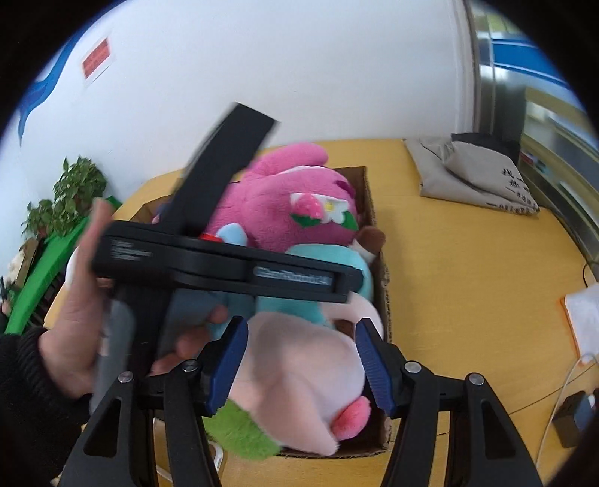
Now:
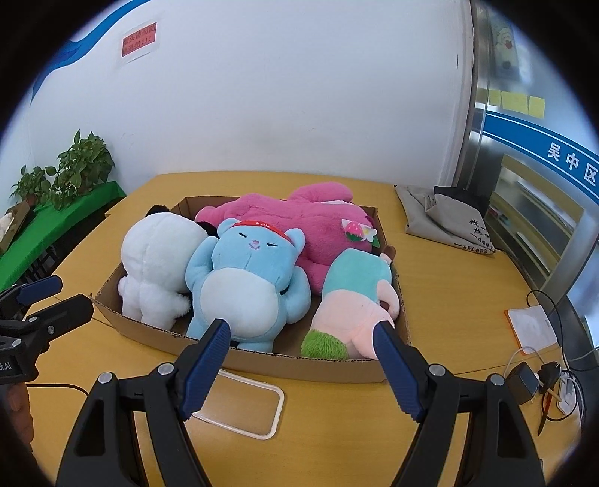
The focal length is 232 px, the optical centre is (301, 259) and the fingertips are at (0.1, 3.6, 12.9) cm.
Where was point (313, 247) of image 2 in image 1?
[260, 244]
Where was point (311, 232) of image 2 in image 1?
[254, 221]
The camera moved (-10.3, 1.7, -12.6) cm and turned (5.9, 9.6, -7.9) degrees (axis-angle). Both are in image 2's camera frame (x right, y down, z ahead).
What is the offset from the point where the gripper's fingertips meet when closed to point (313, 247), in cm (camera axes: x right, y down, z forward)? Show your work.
Match in image 1: (260, 244)
Lens distortion: small
With the camera's turn undone = (260, 244) rotated by (-5.9, -9.6, 7.9) degrees = (219, 259)
Parallax in x = 219 - 313 = -94 px
Pixels from centre = 219 - 301 = -82 px
Depth = (focal length · move right - pixels from centre · move ahead) / parallax = (232 · (-10.3) - (-82) · (-12.6)) / (-94) = (-2389.6 - 1033.2) / (-94) = -3422.8 / (-94) = 36.4 cm
Right of the camera = (x - centre x) · depth / focal length = (313 - 301) · 36.4 / 232 = 1.9 cm
Down from the camera = (y - centre y) · depth / focal length = (247 - 259) · 36.4 / 232 = -1.9 cm
From the fingertips = (right, down, depth) - fingertips = (1.9, -1.9, 36.4) - (0.1, 3.6, 12.9) = (1.8, -5.5, 23.5) cm
Between the fingers? no
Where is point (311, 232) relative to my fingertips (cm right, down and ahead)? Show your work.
Match in image 1: (254, 221)
Lens distortion: small
With the camera's turn undone = (254, 221) rotated by (-5.9, -9.6, 7.9) degrees = (217, 235)
Parallax in x = 217 - 311 = -94 px
Pixels from centre = 217 - 301 = -84 px
Depth = (focal length · move right - pixels from centre · move ahead) / parallax = (232 · (-10.3) - (-84) · (-12.6)) / (-94) = (-2389.6 - 1058.4) / (-94) = -3448 / (-94) = 36.7 cm
Right of the camera = (x - centre x) · depth / focal length = (311 - 301) · 36.7 / 232 = 1.6 cm
Down from the camera = (y - centre y) · depth / focal length = (232 - 259) · 36.7 / 232 = -4.3 cm
From the fingertips = (right, down, depth) - fingertips = (1.6, -4.3, 36.7) - (0.1, 3.6, 12.9) = (1.5, -7.9, 23.8) cm
Between the fingers? no
